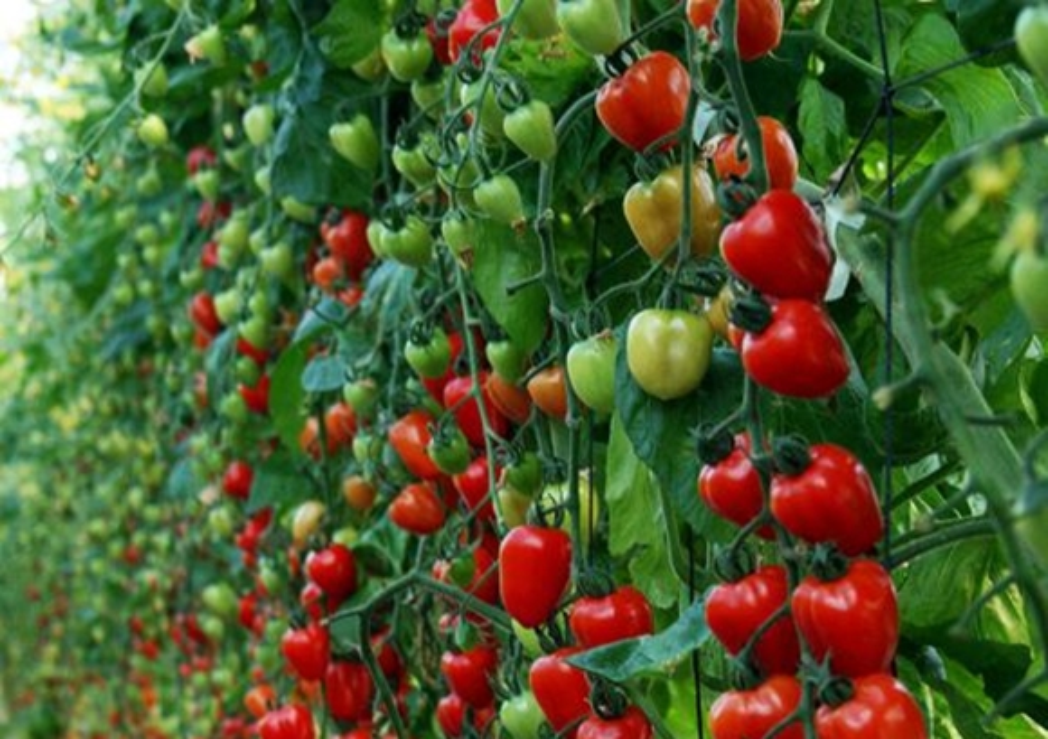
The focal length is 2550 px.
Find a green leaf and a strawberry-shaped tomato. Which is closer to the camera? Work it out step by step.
Green leaf: at (638, 521), depth ≈ 108.0 cm
Strawberry-shaped tomato: at (826, 497), depth ≈ 82.9 cm
Depths: 82.9 < 108.0
Closer to the camera: strawberry-shaped tomato
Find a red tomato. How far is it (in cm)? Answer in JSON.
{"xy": [752, 617], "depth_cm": 86.6}
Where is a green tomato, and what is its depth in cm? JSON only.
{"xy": [669, 351], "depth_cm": 91.8}
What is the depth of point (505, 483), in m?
1.14
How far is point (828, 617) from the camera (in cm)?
82.0
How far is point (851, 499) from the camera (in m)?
0.83
